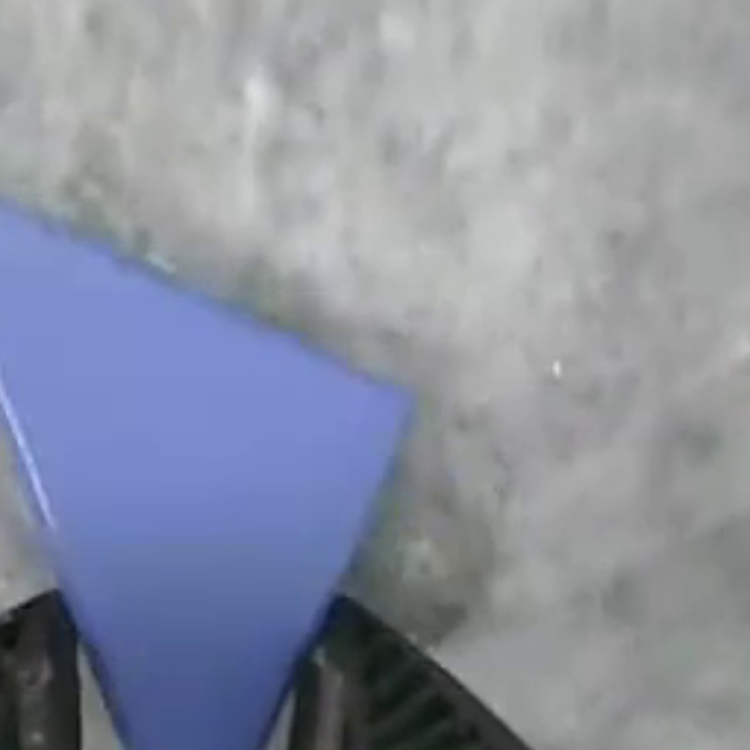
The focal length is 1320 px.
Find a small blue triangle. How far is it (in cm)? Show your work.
Location: (201, 454)
Opposite edges: (43, 528), (400, 390)
Apparent span = √((400 - 43)² + (528 - 390)²) = 383 px
Real span ≈ 3.3 cm
Depth = focal length × real span / apparent span = 1320 × 3.3 / 383 = 11.4 cm
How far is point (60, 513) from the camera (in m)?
0.112
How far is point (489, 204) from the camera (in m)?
0.119
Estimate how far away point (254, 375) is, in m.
0.112
